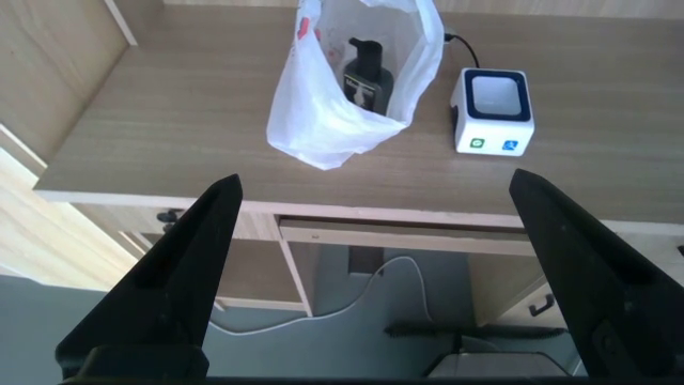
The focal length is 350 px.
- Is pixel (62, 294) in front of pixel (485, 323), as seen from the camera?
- no
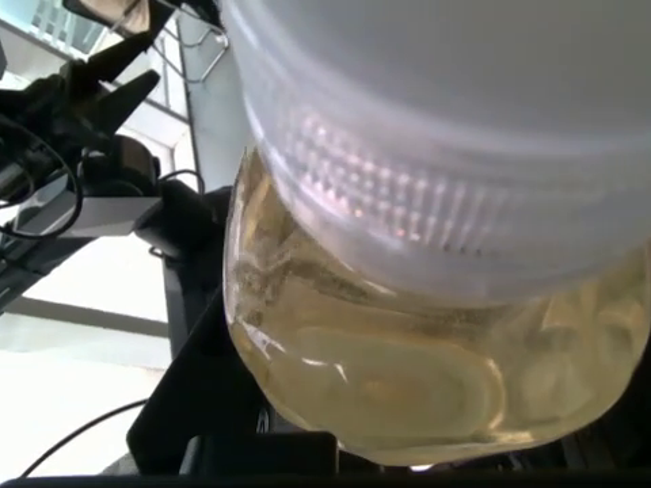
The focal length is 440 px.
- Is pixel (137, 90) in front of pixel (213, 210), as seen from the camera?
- yes
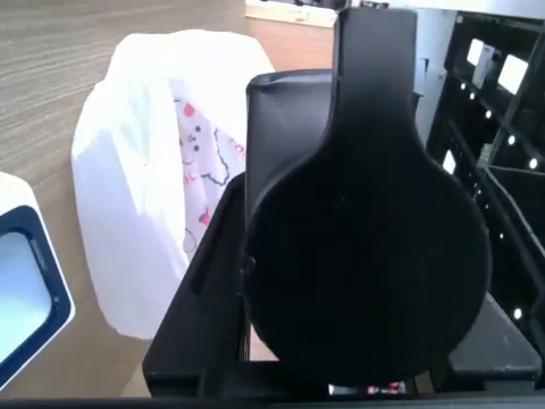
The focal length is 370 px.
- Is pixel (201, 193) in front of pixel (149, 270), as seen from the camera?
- no
